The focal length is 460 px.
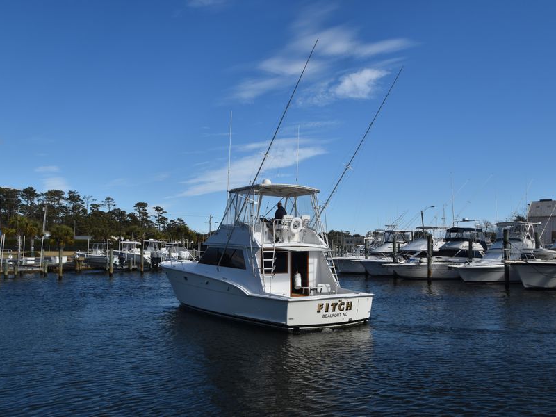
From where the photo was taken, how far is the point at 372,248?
6365cm

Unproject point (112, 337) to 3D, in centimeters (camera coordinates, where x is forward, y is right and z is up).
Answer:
(1631, -593, -462)

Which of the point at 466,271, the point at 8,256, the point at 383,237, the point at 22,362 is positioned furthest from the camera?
the point at 383,237

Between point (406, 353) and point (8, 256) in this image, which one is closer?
point (406, 353)

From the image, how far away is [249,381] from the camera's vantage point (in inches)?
447

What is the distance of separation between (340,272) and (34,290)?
35.2 metres

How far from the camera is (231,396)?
33.8ft

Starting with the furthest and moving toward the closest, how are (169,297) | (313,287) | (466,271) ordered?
(466,271) → (169,297) → (313,287)

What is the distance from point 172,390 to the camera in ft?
35.2

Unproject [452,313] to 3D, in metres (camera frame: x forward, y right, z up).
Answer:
(22.09, 8.48, -5.11)

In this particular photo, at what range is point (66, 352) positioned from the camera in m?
14.1

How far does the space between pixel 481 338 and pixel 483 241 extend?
1522 inches

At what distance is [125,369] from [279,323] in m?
5.51

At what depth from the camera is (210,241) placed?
66.3 ft

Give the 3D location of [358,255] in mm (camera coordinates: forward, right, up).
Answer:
(63530, 11289, -6557)

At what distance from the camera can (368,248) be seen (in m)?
66.9

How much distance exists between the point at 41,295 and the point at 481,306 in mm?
26031

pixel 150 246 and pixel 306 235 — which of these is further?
pixel 150 246

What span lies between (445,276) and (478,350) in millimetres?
29749

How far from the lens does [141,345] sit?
15.2 meters

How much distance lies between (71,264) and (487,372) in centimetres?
5165

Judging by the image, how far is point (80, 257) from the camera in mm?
61998
